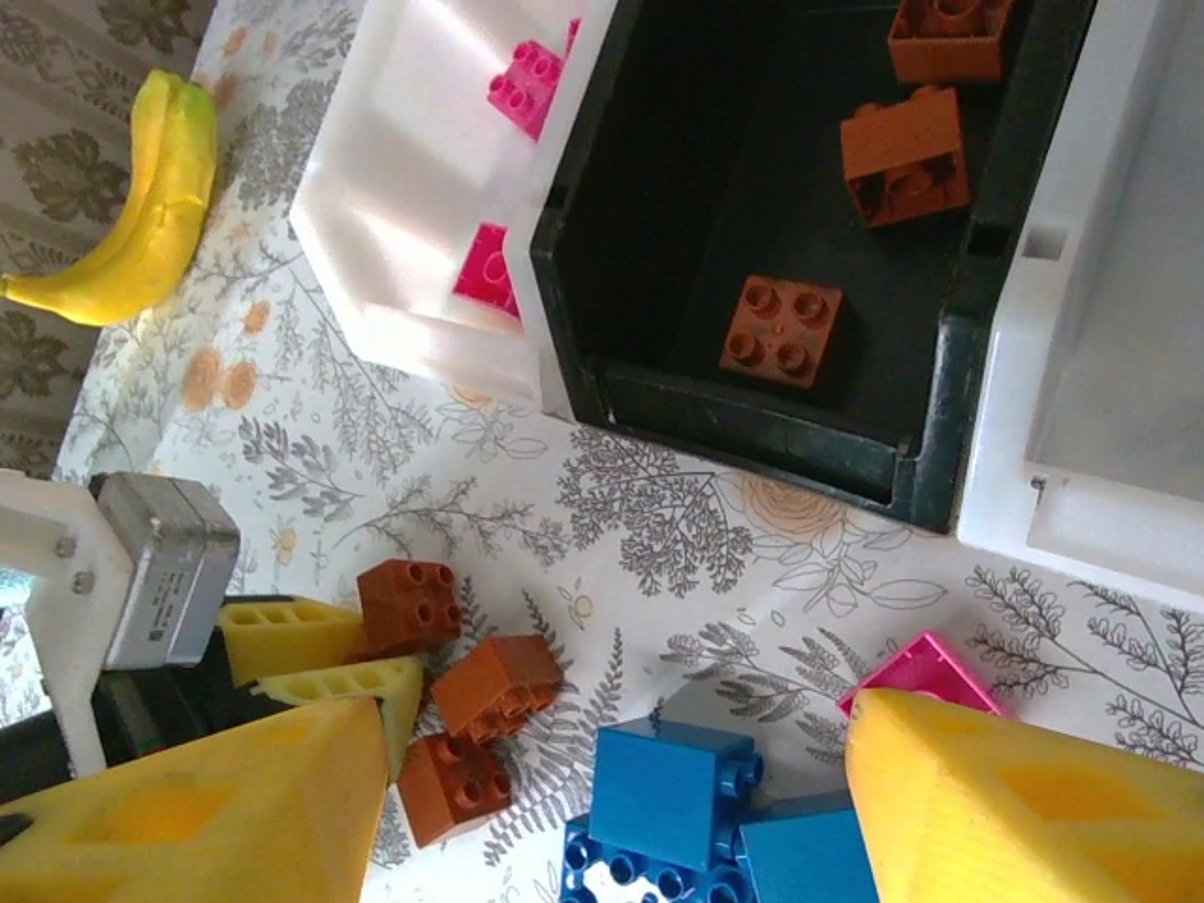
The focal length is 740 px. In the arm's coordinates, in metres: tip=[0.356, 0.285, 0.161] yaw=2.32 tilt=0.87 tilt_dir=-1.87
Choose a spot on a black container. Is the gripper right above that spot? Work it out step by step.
Black container: pixel (753, 424)
Spot straight below the gripper: (868, 689)
Offset right in the picture ≈ -0.014 m
Offset up in the picture ≈ 0.072 m
Picture right, in the arm's axes = (cos(yaw), sin(yaw)) = (cos(2.32), sin(2.32)) = (-0.681, 0.732)
Picture up, in the arm's axes = (-sin(yaw), cos(yaw)) = (-0.732, -0.681)
Move = offset right * picture right + offset up * picture up = -0.014 * (-0.681, 0.732) + 0.072 * (-0.732, -0.681) = (-0.043, -0.059) m
New position = tip + move = (0.356, 0.285) + (-0.043, -0.059) = (0.313, 0.226) m
Distance to move = sqrt((-0.043)^2 + (-0.059)^2) = 0.073 m
Lined up (within 0.02 m)? 0.073 >= 0.02, so no
